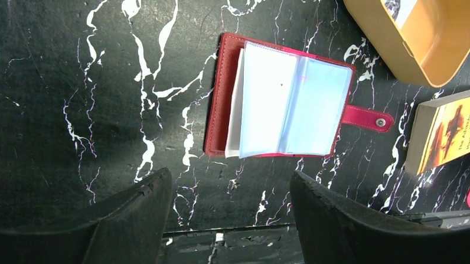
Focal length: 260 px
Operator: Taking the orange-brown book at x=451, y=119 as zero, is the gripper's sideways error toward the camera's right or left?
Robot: Left
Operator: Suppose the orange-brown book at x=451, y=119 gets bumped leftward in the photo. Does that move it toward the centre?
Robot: Yes
